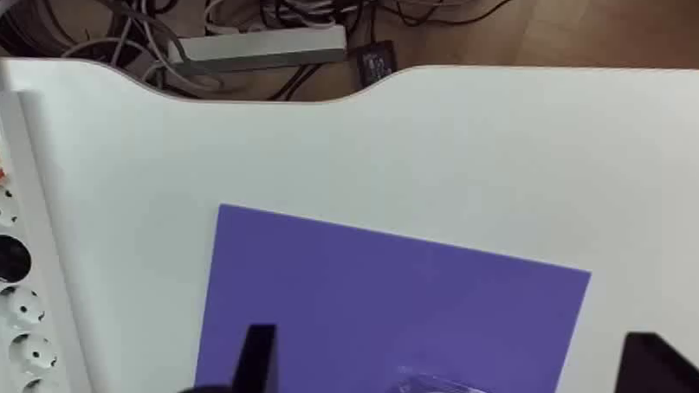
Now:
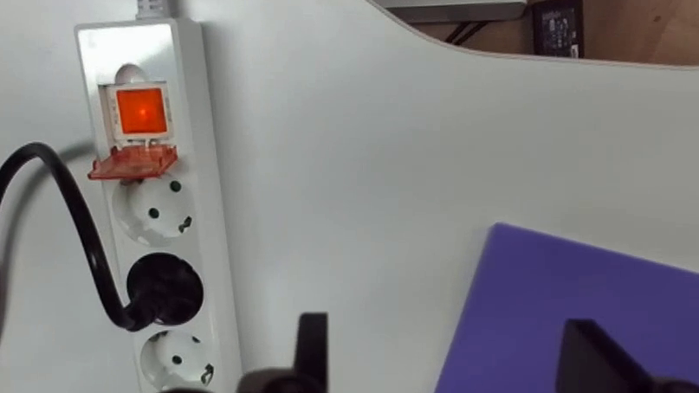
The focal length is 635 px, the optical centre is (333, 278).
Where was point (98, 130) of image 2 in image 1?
out of view
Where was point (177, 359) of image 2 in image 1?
[23, 308]
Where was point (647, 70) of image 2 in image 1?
[291, 106]
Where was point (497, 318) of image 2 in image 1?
[233, 266]
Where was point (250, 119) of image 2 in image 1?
[57, 149]
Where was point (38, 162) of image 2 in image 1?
out of view
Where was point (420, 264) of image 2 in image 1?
[179, 235]
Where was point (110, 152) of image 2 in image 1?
out of view
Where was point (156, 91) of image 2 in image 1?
out of view
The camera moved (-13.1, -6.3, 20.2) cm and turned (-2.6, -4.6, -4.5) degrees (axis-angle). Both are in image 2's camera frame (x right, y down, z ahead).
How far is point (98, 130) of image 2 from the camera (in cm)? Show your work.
Match in image 1: out of view, so can't triangulate
Estimated depth ≈ 29.5 cm
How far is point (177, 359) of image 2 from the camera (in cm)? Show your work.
Match in image 1: (23, 308)
Lens distortion: small
Corrected for the turn = (23, 308) rotated by (2.6, 4.6, 4.5) degrees = (84, 257)
Disparity in y = 257 − 359 = -102 px
Pixels from centre = 257 − 278 = -21 px
Depth = (focal length × move down − pixels from centre × move ahead) ÷ disparity = (635 × (-6.3) − (-21) × 20.2) ÷ (-102) = (-4000.5 − (-424.2)) ÷ (-102) = -3576.3 ÷ (-102) = 35.1 cm
